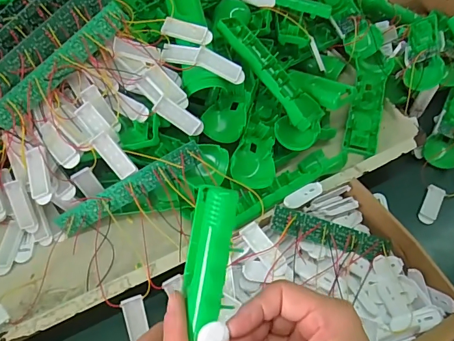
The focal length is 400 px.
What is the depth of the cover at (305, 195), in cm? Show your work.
Edges: (284, 206), (321, 184)
Physical span ≈ 4.7 cm
Span in the image = sqrt((321 - 284)^2 + (206 - 184)^2) = 43 px
Distance from the camera = focal length * physical span / span in the image = 400 * 4.7 / 43 = 43.7 cm
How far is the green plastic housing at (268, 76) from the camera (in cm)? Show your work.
Edges: (219, 20), (312, 122)
Physical span ≈ 15.7 cm
Span in the image = sqrt((312 - 219)^2 + (122 - 20)^2) = 138 px
Distance from the camera = focal length * physical span / span in the image = 400 * 15.7 / 138 = 45.5 cm
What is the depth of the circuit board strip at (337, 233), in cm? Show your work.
Edges: (272, 216), (389, 252)
Physical span ≈ 13.0 cm
Span in the image = sqrt((389 - 272)^2 + (252 - 216)^2) = 122 px
Distance from the camera = focal length * physical span / span in the image = 400 * 13.0 / 122 = 42.6 cm
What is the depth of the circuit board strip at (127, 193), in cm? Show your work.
Edges: (61, 229), (199, 150)
Physical span ≈ 16.7 cm
Span in the image = sqrt((199 - 61)^2 + (229 - 150)^2) = 159 px
Distance from the camera = focal length * physical span / span in the image = 400 * 16.7 / 159 = 42.0 cm
